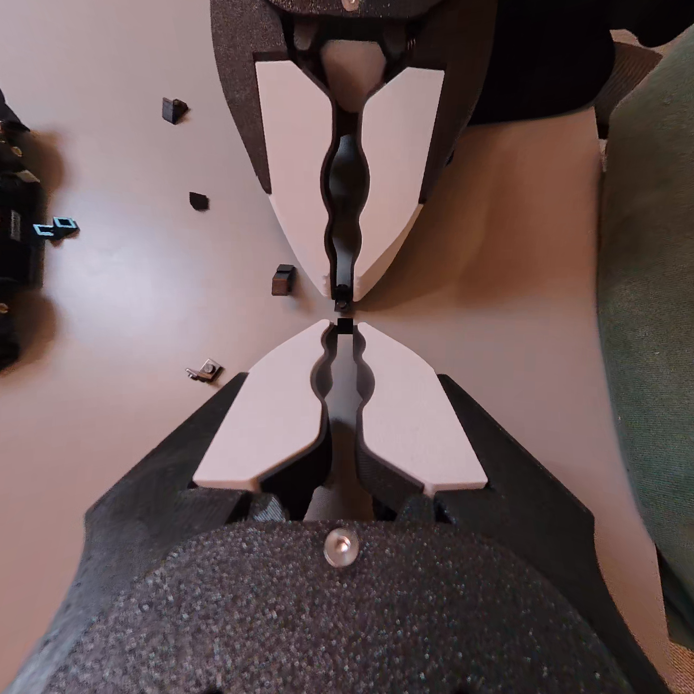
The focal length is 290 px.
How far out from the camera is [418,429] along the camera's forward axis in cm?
7.6

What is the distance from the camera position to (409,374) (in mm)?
95

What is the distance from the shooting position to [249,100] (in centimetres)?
10.5

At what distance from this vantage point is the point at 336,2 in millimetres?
88

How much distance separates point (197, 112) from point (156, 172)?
52 mm

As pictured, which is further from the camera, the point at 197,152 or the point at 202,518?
the point at 197,152

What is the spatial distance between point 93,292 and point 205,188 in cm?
8.8

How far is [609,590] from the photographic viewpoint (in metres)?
0.137

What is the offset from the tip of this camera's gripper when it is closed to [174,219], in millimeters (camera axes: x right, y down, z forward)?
(-101, -66, 30)

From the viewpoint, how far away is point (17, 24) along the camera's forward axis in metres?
0.203

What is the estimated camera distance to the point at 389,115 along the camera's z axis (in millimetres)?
105

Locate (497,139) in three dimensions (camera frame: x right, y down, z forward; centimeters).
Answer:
(10.1, -13.9, 19.4)

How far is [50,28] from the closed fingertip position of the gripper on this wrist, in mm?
302

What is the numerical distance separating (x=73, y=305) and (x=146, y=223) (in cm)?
6.0

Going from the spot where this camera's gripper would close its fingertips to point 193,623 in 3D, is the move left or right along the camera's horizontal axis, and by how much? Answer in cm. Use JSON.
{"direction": "left", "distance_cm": 2.0}

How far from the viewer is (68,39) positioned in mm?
201

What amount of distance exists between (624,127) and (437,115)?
15.3cm

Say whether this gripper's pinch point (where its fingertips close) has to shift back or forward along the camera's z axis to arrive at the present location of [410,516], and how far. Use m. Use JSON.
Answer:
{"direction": "back", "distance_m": 0.087}

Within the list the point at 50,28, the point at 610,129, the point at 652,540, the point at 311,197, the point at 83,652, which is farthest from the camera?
the point at 50,28

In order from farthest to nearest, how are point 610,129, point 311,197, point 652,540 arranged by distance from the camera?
1. point 610,129
2. point 652,540
3. point 311,197

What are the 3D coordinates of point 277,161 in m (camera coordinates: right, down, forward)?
(-0.027, -0.073, 0.115)

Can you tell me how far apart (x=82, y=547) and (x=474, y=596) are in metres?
0.175

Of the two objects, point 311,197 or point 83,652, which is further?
point 311,197

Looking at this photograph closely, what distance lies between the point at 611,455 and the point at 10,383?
31.2cm

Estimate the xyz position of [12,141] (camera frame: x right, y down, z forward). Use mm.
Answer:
(-201, -123, 175)

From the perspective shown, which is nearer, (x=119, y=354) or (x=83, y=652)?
(x=83, y=652)

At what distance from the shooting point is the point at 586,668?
3.8 centimetres
